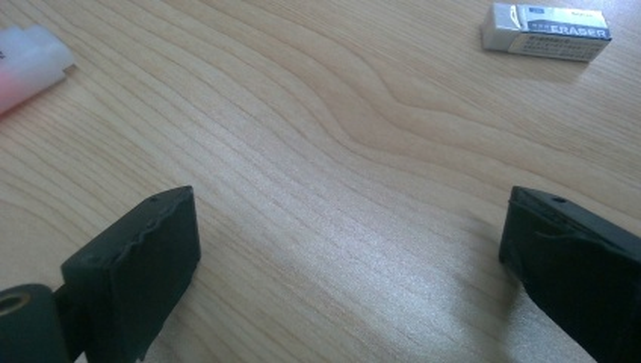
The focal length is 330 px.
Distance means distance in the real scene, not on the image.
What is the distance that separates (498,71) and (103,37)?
0.548 feet

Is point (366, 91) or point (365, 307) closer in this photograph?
point (365, 307)

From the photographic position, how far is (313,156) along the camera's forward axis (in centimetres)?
11.4

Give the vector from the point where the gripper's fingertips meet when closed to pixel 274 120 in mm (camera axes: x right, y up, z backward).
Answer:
(-26, 29, -8)

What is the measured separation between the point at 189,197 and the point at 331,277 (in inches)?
1.78

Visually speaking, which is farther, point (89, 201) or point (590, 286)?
point (89, 201)

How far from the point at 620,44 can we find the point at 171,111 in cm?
18.6

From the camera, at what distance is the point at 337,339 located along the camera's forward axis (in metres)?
0.09

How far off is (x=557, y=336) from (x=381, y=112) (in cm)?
8.6

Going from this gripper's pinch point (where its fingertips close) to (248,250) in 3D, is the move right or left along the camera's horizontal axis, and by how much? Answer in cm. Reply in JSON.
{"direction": "left", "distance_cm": 3.0}

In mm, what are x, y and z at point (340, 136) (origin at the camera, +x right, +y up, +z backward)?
(7, 16, -117)

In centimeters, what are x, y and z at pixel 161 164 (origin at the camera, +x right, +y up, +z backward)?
(-5.4, 0.6, -11.2)

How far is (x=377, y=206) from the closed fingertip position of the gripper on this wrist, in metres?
0.01

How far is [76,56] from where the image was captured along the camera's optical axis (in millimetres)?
137

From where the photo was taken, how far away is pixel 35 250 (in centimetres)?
9.9

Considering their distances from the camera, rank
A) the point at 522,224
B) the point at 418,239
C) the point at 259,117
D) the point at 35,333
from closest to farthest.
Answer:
1. the point at 35,333
2. the point at 522,224
3. the point at 418,239
4. the point at 259,117

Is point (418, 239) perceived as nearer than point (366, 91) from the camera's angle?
Yes

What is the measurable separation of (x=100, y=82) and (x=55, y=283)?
3.08 inches

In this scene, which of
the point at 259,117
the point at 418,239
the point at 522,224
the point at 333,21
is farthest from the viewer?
the point at 333,21

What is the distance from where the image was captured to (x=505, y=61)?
134 mm

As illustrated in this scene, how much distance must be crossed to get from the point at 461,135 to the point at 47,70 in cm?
15.5

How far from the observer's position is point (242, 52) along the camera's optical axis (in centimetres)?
13.7

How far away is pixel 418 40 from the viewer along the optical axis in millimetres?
140

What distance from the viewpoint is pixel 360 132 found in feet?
0.39

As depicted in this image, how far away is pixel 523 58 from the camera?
0.14 metres

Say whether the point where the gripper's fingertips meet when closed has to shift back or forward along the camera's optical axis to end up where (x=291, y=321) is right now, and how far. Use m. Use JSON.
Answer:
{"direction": "back", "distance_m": 0.023}

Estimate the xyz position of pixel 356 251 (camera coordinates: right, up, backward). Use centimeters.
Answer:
(1.1, -2.1, -9.8)
